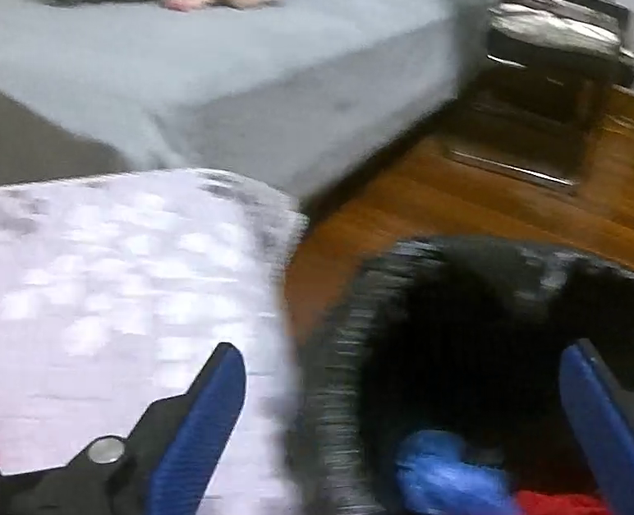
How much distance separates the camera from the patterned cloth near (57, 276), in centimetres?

32.9 cm

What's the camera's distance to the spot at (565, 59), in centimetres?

122.0 cm

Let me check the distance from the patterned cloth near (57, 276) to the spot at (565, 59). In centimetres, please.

137.9 cm

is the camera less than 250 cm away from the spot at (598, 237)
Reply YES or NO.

YES

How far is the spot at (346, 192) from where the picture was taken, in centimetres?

135.4 cm

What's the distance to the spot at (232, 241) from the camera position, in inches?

14.6 in

